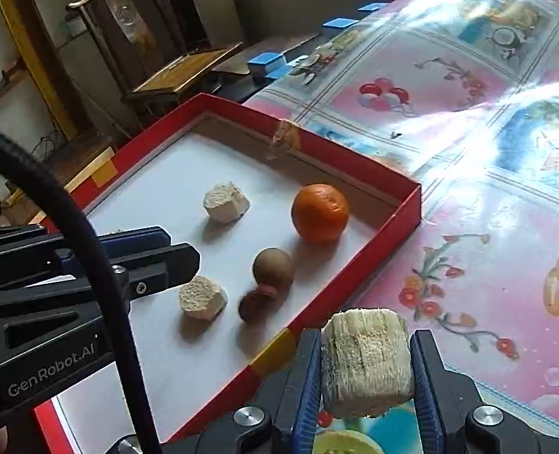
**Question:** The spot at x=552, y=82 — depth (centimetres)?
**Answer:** 29.4 centimetres

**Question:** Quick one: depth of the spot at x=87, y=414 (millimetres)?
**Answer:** 204 millimetres

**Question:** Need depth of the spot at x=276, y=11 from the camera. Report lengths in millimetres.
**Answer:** 1741 millimetres

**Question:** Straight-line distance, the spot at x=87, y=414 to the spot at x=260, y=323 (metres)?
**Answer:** 0.131 metres

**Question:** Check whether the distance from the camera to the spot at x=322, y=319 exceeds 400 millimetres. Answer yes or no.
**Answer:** no

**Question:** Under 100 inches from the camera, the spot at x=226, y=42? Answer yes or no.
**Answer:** yes

